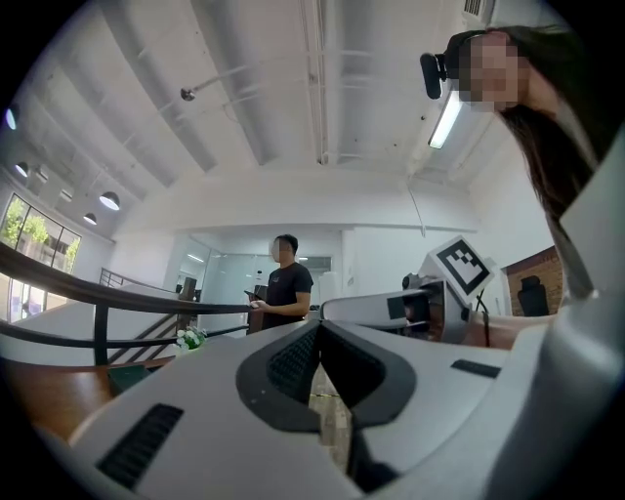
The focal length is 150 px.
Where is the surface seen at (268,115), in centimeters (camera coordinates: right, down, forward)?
(-71.0, -206.6, 173.5)

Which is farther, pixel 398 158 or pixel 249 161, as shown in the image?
pixel 249 161

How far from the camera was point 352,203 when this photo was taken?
2081 mm

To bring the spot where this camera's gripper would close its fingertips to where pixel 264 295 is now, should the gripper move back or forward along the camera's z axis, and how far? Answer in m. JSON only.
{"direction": "forward", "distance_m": 1.690}

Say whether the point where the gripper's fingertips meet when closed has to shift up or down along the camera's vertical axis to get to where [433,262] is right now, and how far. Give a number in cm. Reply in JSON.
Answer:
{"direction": "up", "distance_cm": 4.1}

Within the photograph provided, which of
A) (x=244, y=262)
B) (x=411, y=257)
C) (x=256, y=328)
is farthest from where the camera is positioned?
(x=244, y=262)

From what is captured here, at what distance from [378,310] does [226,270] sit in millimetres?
4350

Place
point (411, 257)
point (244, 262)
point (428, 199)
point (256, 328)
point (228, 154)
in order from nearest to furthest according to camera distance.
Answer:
point (256, 328), point (411, 257), point (428, 199), point (228, 154), point (244, 262)

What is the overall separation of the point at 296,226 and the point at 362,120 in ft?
6.11

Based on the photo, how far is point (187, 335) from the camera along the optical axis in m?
0.48

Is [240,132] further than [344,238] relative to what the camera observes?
No

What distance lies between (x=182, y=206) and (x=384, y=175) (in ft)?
13.15

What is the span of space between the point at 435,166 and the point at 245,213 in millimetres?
3440

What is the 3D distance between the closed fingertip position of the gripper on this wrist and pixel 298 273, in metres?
0.99

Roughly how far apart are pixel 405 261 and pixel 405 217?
0.67 metres

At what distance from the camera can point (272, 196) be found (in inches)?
87.93

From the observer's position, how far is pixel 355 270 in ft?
6.31

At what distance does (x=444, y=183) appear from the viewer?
7.063ft

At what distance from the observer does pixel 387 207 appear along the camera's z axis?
2.02 metres

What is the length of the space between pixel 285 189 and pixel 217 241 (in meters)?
2.66

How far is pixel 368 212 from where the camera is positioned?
200.7 cm

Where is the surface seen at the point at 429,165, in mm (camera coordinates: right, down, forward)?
(2079, -1543, 2056)

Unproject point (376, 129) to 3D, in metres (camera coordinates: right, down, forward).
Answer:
(0.939, -1.840, 1.769)

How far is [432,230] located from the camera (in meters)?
1.90

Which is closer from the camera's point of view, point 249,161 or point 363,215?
point 363,215

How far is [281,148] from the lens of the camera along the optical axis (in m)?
2.34

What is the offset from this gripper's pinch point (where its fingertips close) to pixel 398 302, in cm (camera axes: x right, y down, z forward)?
(6.7, -0.7, 0.8)
